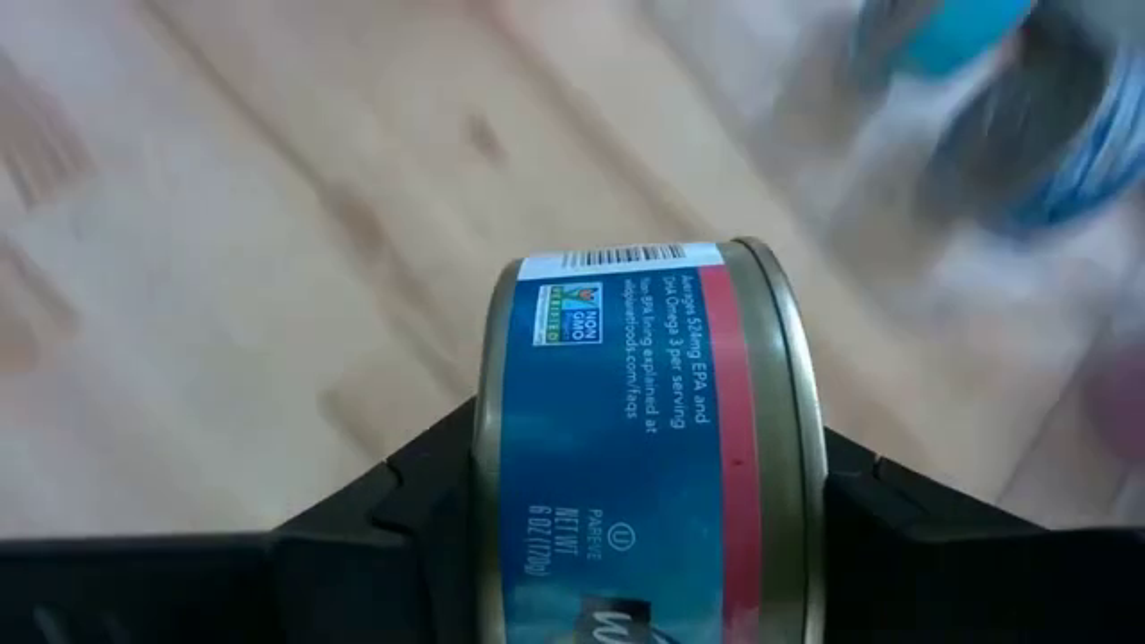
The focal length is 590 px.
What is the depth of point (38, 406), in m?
0.217
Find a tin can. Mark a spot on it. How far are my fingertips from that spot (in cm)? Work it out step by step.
Where the fingertips would meet: pixel (626, 418), depth: about 10.9 cm
Tin can: pixel (653, 439), depth: about 7.2 cm
Forward = object depth - fingertip depth = 7.2 - 10.9 = -3.7 cm
Right of the fingertips: about 0.0 cm
Down from the fingertips: about -0.4 cm
Distance = sqrt(forward^2 + right^2 + down^2) = sqrt((-3.7)^2 + 0.0^2 + (-0.4)^2) = 3.7 cm
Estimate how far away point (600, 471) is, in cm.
7.2
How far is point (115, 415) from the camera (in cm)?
22.1
